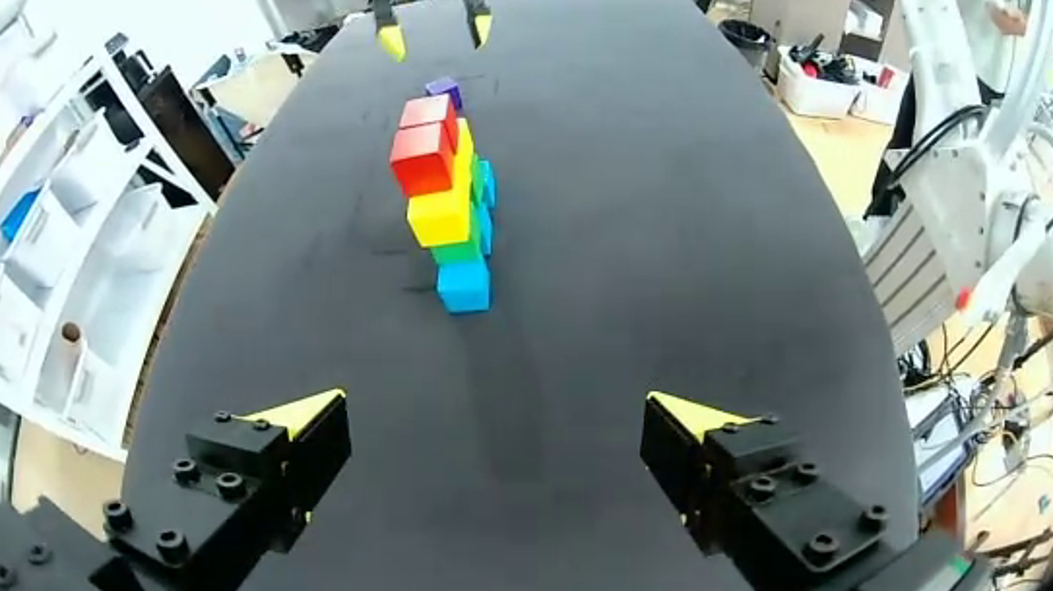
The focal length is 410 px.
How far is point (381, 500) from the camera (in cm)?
21.7
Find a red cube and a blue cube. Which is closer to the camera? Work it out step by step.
Red cube: pixel (421, 157), depth ≈ 21.9 cm
Blue cube: pixel (464, 283), depth ≈ 27.0 cm
Comparison: 21.9 < 27.0
Closer: red cube
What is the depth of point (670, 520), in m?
0.183
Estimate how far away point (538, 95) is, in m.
0.439
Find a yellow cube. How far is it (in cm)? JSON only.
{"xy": [439, 216], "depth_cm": 23.2}
